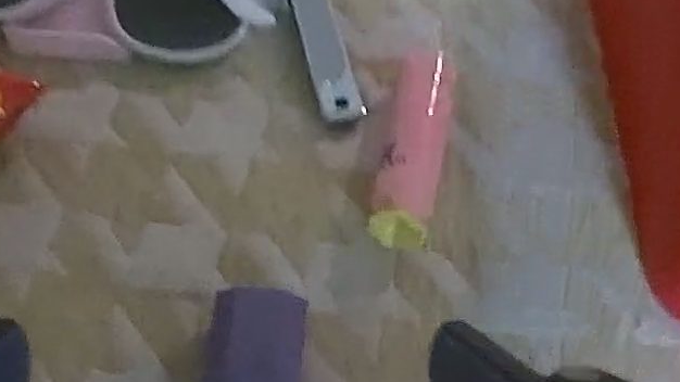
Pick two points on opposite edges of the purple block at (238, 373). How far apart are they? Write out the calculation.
Real span ~ 2.2 cm
Edges: (201, 370), (302, 380)
Apparent span = sqrt((302 - 201)**2 + (380 - 370)**2) = 101 px
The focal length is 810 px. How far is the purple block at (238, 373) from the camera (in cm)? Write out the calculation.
Distance = focal length * real span / apparent span = 810 * 2.2 / 101 = 17.6 cm
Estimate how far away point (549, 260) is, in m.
0.200
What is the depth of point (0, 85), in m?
0.219
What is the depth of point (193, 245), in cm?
20.8
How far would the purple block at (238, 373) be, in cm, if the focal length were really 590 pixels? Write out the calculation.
Distance = focal length * real span / apparent span = 590 * 2.2 / 101 = 12.9 cm
